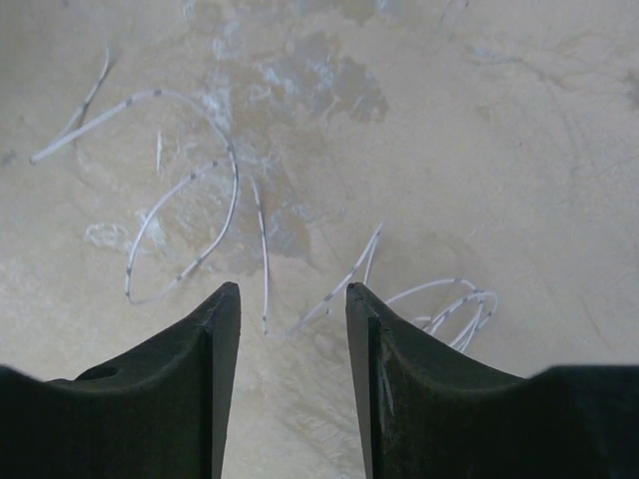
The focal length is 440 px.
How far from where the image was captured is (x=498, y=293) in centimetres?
25.0

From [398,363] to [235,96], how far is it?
0.184 metres

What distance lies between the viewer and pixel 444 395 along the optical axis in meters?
0.053

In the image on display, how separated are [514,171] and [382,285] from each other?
0.099m

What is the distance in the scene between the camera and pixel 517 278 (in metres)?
0.251

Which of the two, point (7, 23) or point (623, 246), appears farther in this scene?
point (623, 246)

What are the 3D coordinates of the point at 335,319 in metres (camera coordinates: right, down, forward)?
(0.009, 0.044, 0.237)

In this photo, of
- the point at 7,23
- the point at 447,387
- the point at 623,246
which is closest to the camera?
the point at 447,387

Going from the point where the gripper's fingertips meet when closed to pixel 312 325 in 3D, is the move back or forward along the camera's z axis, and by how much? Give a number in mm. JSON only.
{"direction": "forward", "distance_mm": 86}

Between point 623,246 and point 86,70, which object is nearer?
point 86,70

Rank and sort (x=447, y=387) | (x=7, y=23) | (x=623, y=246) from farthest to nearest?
1. (x=623, y=246)
2. (x=7, y=23)
3. (x=447, y=387)

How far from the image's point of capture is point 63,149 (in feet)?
0.698

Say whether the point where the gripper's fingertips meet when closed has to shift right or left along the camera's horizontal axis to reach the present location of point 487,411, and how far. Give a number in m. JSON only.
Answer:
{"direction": "right", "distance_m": 0.027}

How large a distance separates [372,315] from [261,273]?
0.423ft

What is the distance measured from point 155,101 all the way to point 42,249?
9.6 cm

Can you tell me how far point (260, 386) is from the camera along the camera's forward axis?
0.763 feet

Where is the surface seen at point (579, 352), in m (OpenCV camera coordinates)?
(0.152, 0.067, 0.259)

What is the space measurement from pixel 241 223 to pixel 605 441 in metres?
0.207

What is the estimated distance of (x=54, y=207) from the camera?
0.213 metres

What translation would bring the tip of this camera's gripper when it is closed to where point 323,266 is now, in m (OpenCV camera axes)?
(0.011, -0.003, 0.086)

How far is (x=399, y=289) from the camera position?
0.242 m

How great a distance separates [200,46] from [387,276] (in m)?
0.157

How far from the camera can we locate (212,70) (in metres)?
0.222

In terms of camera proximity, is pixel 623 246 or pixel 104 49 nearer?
pixel 104 49

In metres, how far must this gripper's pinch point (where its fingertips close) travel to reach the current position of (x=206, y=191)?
0.100

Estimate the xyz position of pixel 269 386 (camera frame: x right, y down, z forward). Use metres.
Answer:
(-0.028, 0.080, 0.233)

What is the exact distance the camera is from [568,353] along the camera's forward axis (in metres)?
0.258
